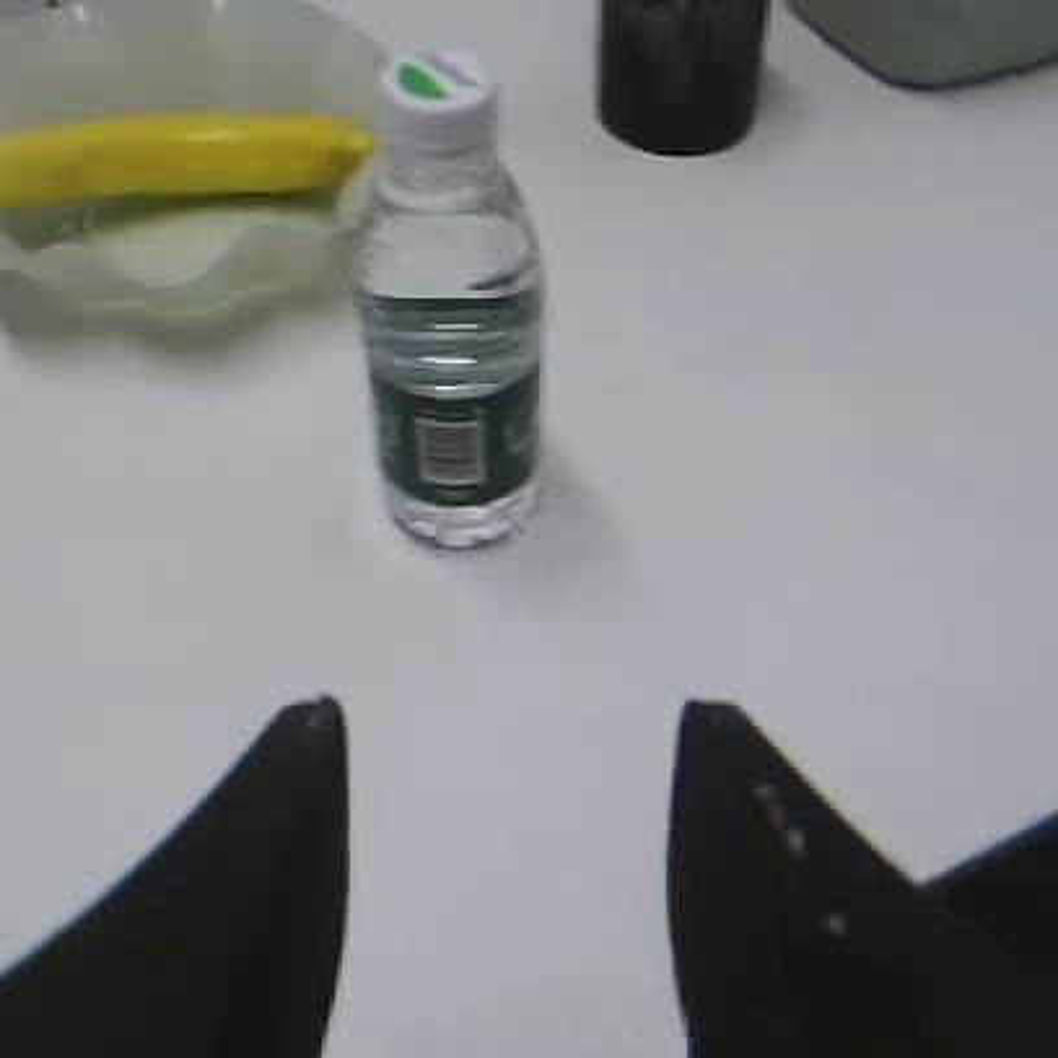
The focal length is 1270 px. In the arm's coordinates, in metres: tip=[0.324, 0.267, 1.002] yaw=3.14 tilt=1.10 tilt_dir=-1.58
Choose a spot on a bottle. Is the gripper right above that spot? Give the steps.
Bottle: at (455, 343)
Going straight down, the gripper lands: below the picture
Offset right in the picture ≈ -0.007 m
Offset up in the picture ≈ 0.220 m
Picture right, in the arm's axes = (cos(yaw), sin(yaw)) = (cos(3.14), sin(3.14)) = (-1.000, 0.002)
Picture up, in the arm's axes = (-sin(yaw), cos(yaw)) = (-0.002, -1.000)
Move = offset right × picture right + offset up × picture up = -0.007 × (-1.000, 0.002) + 0.220 × (-0.002, -1.000) = (0.007, -0.220) m
Goal = tip + move = (0.324, 0.267) + (0.007, -0.220) = (0.331, 0.047) m
Distance to move = √(0.007² + (-0.220)²) = 0.220 m
Lined up (within 0.02 m)? 0.220 ≥ 0.02, so no
